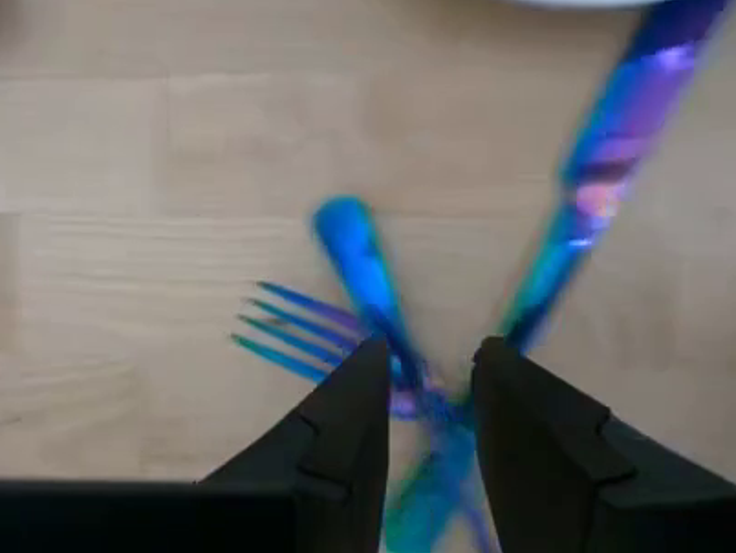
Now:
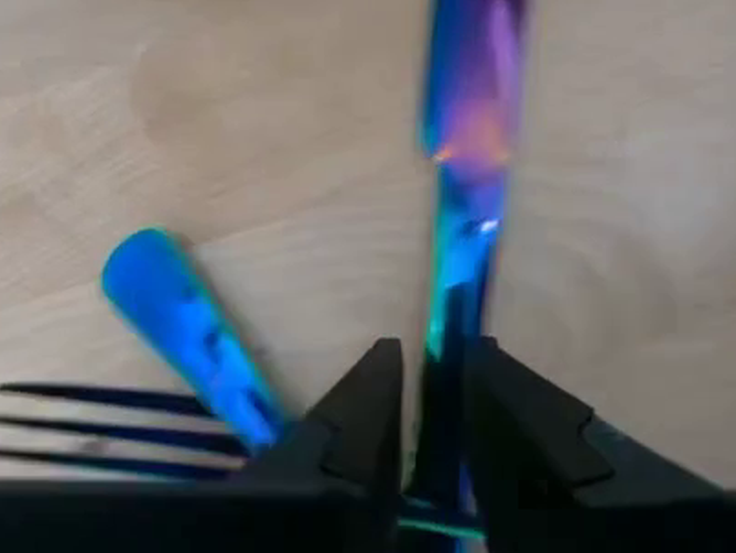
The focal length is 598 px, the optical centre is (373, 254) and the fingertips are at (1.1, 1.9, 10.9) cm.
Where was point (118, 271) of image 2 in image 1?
[330, 221]
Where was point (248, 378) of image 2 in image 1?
[390, 314]
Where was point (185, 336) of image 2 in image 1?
[360, 276]
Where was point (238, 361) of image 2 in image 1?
[388, 301]
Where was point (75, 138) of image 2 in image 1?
[313, 117]
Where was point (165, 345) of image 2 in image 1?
[346, 276]
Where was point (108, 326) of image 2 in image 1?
[311, 249]
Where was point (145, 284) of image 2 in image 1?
[348, 236]
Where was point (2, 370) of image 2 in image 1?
[238, 256]
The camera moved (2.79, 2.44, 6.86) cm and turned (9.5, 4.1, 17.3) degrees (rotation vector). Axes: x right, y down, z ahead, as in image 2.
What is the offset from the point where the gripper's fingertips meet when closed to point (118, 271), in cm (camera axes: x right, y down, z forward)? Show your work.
In image 1: (330, 221)
Lens distortion: small
Without the rotation = (330, 221) rotated by (-9.5, -4.1, -17.3) degrees = (294, 340)
Disparity in x = 294 - 118 = 176 px
Pixels from centre = 294 - 373 = -79 px
Depth = (focal length * move right - pixels from centre * move ahead) / disparity = (598 * 2.79 - (-79) * 6.86) / 176 = (1668.42 - (-541.94)) / 176 = 2210.36 / 176 = 12.6 cm
Right of the camera = (x - centre x) * depth / focal length = (118 - 373) * 12.6 / 598 = -5.4 cm
Down from the camera = (y - centre y) * depth / focal length = (271 - 254) * 12.6 / 598 = 0.4 cm
Offset = (right, down, depth) - fingertips = (-5.4, 0.4, 12.6) - (1.1, 1.9, 10.9) = (-6.5, -1.5, 1.7) cm
Between the fingers? no
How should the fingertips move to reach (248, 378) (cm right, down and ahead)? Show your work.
In image 1: (390, 314)
Lens distortion: small
Without the rotation = (390, 314) rotated by (-9.5, -4.1, -17.3) degrees = (380, 414)
Disparity in x = 380 - 248 = 132 px
Pixels from centre = 380 - 373 = 7 px
Depth = (focal length * move right - pixels from centre * move ahead) / disparity = (598 * 2.79 - 7 * 6.86) / 132 = (1668.42 - 48.02) / 132 = 1620.4 / 132 = 12.3 cm
Right of the camera = (x - centre x) * depth / focal length = (248 - 373) * 12.3 / 598 = -2.6 cm
Down from the camera = (y - centre y) * depth / focal length = (378 - 254) * 12.3 / 598 = 2.6 cm
Offset = (right, down, depth) - fingertips = (-2.6, 2.6, 12.3) - (1.1, 1.9, 10.9) = (-3.7, 0.7, 1.4) cm
Between the fingers? maybe
